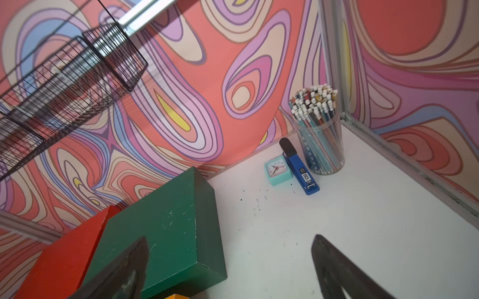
Operator: Which way should a wrist camera swing, right or left, to re-center its view from the dark green shoebox to the teal clock?
Robot: right
Operator: If I put my fingers on the right side of the dark green shoebox, from the camera's view, are they between the dark green shoebox and the teal clock?
Robot: yes
